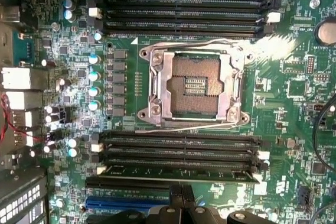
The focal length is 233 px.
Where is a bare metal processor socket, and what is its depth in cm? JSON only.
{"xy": [191, 86], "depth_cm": 21.1}
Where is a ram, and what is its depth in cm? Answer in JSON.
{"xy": [179, 170], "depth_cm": 21.5}
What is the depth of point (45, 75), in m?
0.213
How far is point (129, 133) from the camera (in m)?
0.217
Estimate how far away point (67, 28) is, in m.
0.211
